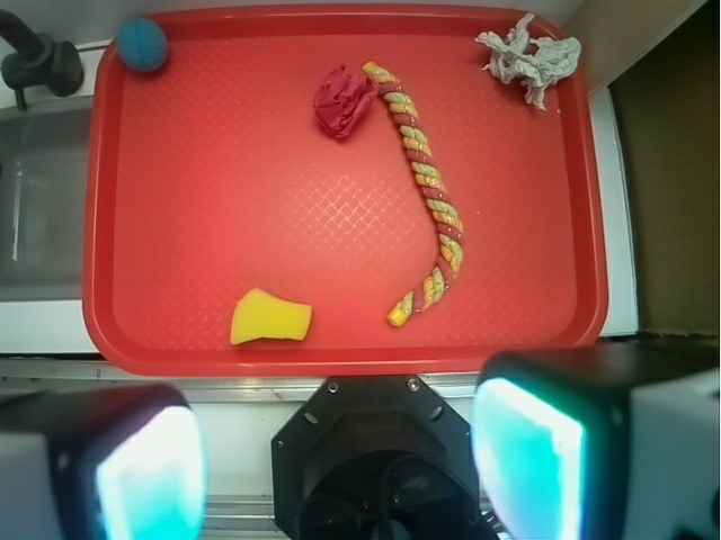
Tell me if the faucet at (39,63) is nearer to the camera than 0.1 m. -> no
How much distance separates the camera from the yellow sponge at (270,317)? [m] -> 0.283 m
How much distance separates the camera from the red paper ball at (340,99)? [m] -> 0.285 m
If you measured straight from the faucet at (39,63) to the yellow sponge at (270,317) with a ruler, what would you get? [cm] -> 28.8 cm
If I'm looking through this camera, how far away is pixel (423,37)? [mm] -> 320 mm
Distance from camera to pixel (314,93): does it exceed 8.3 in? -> yes
